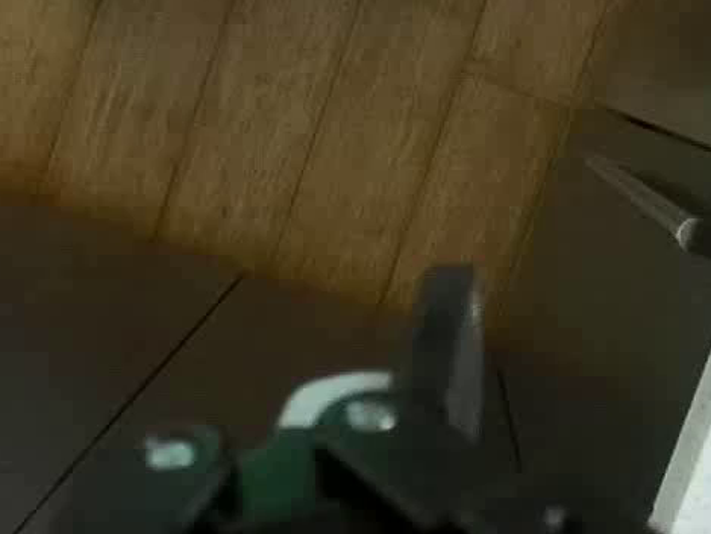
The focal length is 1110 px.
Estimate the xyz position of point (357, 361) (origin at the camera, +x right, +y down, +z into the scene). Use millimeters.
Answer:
(4, 85, 1025)

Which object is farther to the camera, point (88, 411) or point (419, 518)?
point (88, 411)

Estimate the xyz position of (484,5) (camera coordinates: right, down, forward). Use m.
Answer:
(0.141, -0.288, 1.208)

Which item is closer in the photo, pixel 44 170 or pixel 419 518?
pixel 419 518

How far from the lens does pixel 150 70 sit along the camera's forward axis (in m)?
1.246

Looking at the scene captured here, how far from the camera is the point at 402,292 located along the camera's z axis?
126.7 centimetres

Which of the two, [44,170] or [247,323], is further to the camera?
[44,170]

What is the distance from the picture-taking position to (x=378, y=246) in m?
1.262

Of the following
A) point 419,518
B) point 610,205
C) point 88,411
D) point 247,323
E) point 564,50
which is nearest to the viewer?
point 419,518

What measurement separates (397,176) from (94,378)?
0.541 meters

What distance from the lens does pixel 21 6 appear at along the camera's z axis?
1.240 m

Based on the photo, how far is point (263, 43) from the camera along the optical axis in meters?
1.233

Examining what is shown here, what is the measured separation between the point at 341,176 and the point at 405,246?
105 mm

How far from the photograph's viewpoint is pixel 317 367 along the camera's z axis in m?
0.963

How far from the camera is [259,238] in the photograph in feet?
4.166

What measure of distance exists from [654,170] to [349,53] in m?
0.619

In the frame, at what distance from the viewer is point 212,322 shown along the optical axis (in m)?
1.002

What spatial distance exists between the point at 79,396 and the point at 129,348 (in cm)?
11.8

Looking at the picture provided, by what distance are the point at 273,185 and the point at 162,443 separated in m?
1.152

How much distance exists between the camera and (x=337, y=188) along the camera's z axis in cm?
125.5

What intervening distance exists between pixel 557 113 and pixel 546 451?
574mm

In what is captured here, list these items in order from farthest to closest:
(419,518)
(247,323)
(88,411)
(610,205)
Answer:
(247,323) → (610,205) → (88,411) → (419,518)

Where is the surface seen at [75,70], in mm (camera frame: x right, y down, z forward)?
(-291, -211, 1250)
